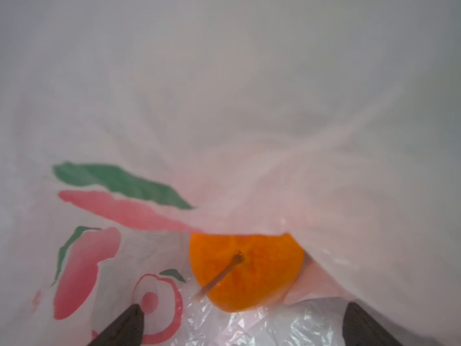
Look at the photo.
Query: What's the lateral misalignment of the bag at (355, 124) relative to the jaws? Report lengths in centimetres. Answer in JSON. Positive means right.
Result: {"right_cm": 6.9}
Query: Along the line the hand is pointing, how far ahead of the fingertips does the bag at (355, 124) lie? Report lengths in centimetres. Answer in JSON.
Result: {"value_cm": 7.7}
